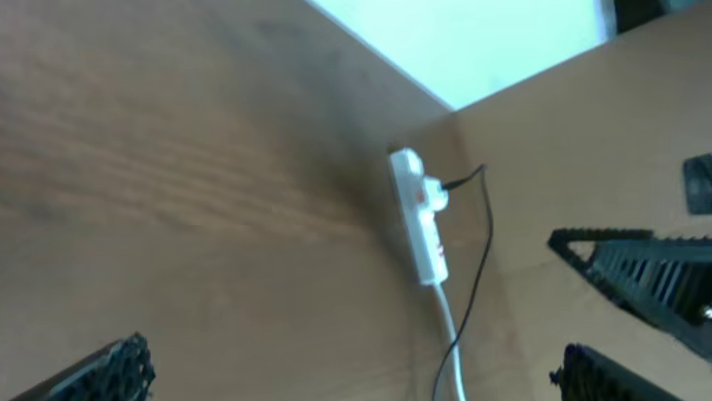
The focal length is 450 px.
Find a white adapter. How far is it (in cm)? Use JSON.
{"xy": [418, 187], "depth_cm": 65.2}
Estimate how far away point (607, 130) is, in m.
0.930
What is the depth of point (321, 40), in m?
0.631
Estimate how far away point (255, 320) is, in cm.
37.0
